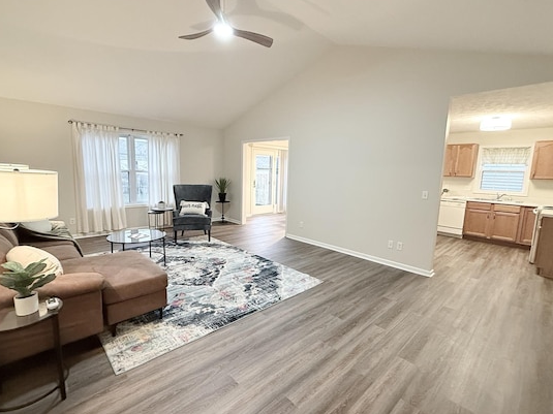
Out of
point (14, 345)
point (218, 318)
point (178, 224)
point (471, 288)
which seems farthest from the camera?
point (178, 224)

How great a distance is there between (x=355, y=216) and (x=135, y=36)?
13.4ft

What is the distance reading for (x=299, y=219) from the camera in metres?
5.38

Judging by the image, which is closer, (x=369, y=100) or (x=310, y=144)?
(x=369, y=100)

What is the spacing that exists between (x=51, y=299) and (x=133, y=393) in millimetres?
824

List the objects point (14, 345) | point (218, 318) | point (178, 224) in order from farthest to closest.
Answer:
point (178, 224) > point (218, 318) > point (14, 345)

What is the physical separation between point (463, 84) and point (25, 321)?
184 inches

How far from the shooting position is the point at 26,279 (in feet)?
5.09

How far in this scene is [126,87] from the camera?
432 cm

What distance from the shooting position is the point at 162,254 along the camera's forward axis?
14.0ft

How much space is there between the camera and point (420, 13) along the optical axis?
8.16 ft

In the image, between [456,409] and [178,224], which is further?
[178,224]

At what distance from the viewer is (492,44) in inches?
109

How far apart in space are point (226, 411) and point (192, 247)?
3302 millimetres

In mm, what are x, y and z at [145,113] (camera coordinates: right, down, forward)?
(-2747, -1972, 5353)

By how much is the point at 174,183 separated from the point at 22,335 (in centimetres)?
475

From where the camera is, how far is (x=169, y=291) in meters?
3.01

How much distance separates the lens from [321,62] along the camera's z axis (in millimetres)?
4614

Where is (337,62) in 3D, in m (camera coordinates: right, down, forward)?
(1.03, -2.48, 4.41)

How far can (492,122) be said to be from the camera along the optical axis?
161 inches

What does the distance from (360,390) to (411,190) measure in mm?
2818

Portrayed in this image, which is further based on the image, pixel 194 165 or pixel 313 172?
pixel 194 165

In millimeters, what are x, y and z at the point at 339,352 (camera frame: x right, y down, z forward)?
(509, 1180, 2193)
